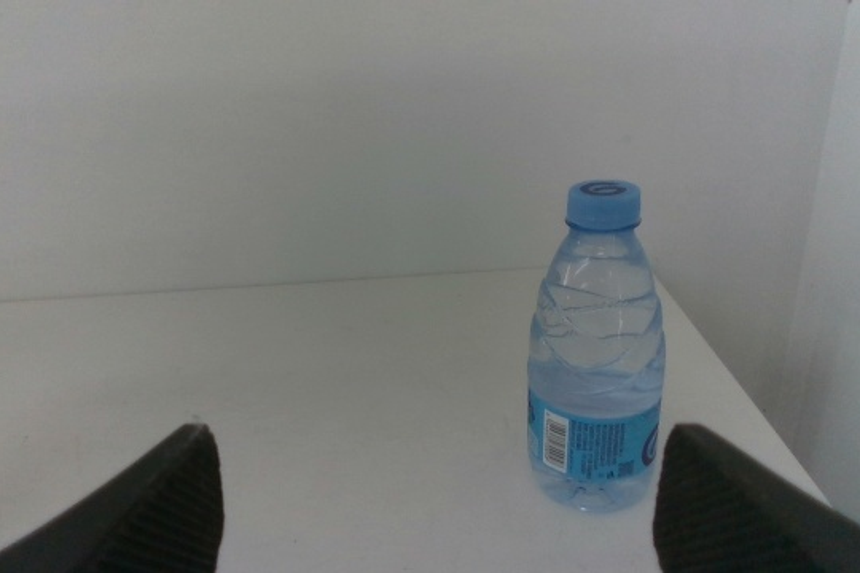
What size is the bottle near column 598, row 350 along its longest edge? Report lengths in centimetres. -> 16.5 cm
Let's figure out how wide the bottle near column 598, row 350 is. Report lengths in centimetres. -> 6.1 cm
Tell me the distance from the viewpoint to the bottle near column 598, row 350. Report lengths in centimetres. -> 33.6 cm
